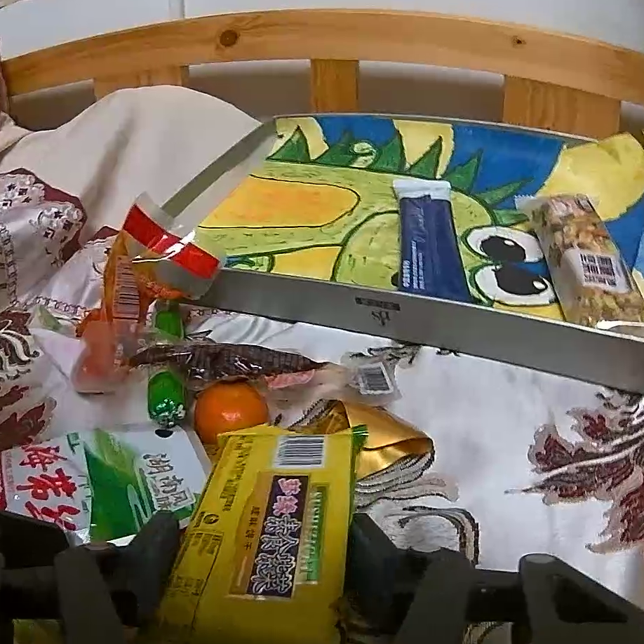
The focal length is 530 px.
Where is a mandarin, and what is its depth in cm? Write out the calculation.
Pixel: (233, 412)
Edge pixels: (194, 429), (261, 391)
Apparent span = √((261 - 194)² + (429 - 391)²) = 77 px
Physical span ≈ 3.4 cm
Distance from the camera = focal length × physical span / apparent span = 530 × 3.4 / 77 = 23.4 cm
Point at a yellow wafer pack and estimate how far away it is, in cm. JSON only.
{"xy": [264, 535], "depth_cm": 13.2}
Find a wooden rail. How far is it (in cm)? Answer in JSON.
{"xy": [327, 37], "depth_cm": 41.1}
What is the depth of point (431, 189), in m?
0.358
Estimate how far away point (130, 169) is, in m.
0.434
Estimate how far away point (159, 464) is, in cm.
19.7
